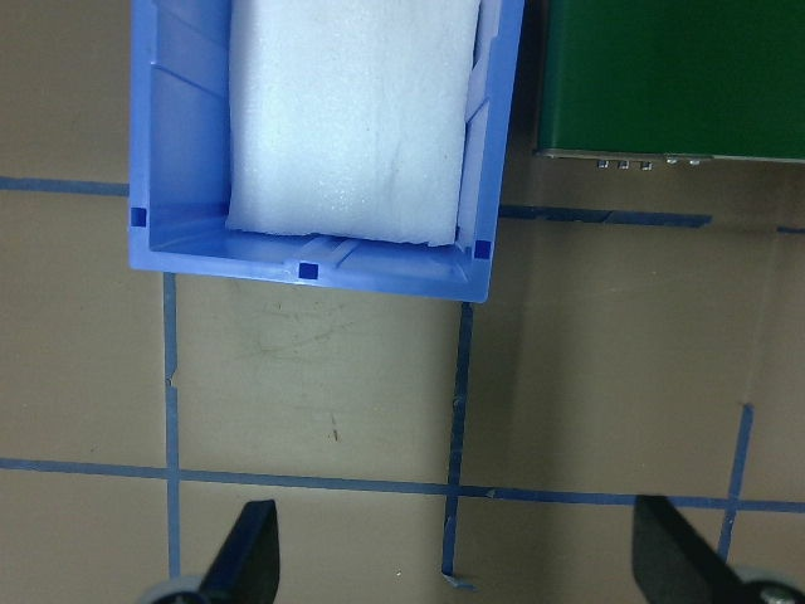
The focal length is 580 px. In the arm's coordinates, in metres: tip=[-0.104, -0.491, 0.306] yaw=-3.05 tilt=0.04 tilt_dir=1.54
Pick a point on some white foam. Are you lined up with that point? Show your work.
White foam: at (347, 88)
Spot straight below the gripper: (425, 318)
Gap right in the image ≈ -0.051 m
Gap up in the image ≈ 0.169 m
Image right, in the arm's axes = (cos(yaw), sin(yaw)) = (cos(-3.05), sin(-3.05)) = (-0.996, -0.091)
Image up, in the arm's axes = (-sin(yaw), cos(yaw)) = (0.091, -0.996)
Move = gap right × image right + gap up × image up = -0.051 × (-0.996, -0.091) + 0.169 × (0.091, -0.996) = (0.066, -0.164) m
Goal = tip + move = (-0.104, -0.491) + (0.066, -0.164) = (-0.038, -0.655) m
Length of the move = √(0.066² + (-0.164)²) = 0.177 m
Lined up (within 0.02 m)? 0.177 ≥ 0.02, so no
